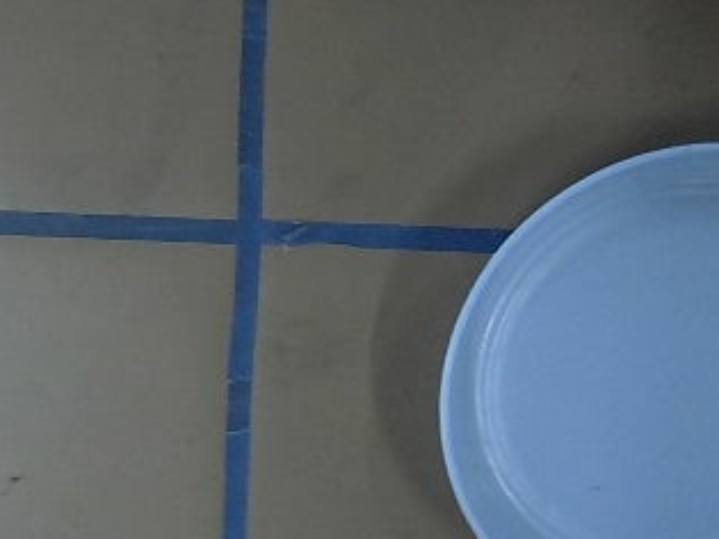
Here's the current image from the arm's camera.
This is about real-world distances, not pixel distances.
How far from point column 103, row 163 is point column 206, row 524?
15.8 cm
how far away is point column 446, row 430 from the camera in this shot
Maybe 42.1 cm.
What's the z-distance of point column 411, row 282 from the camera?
Roughly 43.3 cm from the viewpoint.
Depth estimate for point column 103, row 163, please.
It's roughly 41.5 cm from the lens.
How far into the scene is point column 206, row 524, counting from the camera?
That's 44.7 cm.
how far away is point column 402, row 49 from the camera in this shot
About 41.4 cm from the camera.
